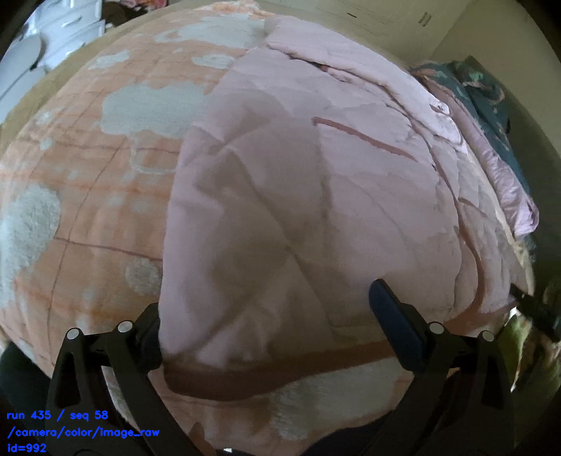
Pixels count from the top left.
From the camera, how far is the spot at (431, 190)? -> 188 millimeters.
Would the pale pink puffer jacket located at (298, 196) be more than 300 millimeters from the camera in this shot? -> No.
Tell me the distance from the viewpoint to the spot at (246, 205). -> 99 millimeters.
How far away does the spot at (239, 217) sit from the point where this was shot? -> 93 millimeters.
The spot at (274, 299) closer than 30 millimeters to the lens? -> No.
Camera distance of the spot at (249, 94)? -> 155 millimeters.
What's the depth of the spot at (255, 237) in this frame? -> 94 millimeters.
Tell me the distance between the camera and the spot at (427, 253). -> 140 millimeters.
